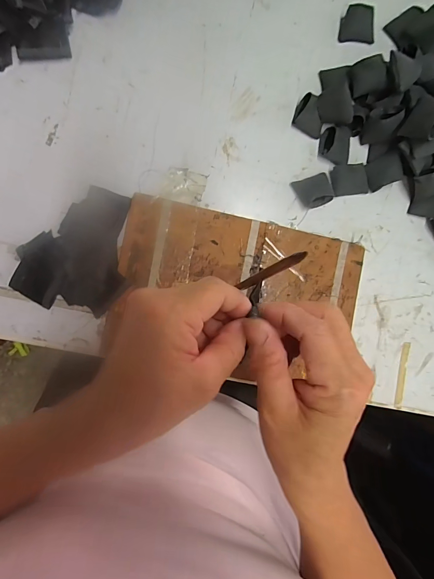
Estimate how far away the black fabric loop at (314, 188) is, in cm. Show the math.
Endpoints: (296, 197), (331, 186)
Real size ≈ 4.4 cm
Apparent size = √((331 − 296)² + (197 − 186)²) = 37 px
Focal length ≈ 320 px
Distance = focal length × real size / apparent size = 320 × 4.4 / 37 = 38.1 cm
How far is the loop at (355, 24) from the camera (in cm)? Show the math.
Endpoints: (355, 3), (356, 42)
Real size ≈ 4.7 cm
Apparent size = √((356 − 355)² + (42 − 3)²) = 39 px
Distance = focal length × real size / apparent size = 320 × 4.7 / 39 = 38.6 cm
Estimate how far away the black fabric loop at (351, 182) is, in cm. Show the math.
Endpoints: (330, 182), (366, 177)
Real size ≈ 4.3 cm
Apparent size = √((366 − 330)² + (182 − 177)²) = 36 px
Distance = focal length × real size / apparent size = 320 × 4.3 / 36 = 38.2 cm
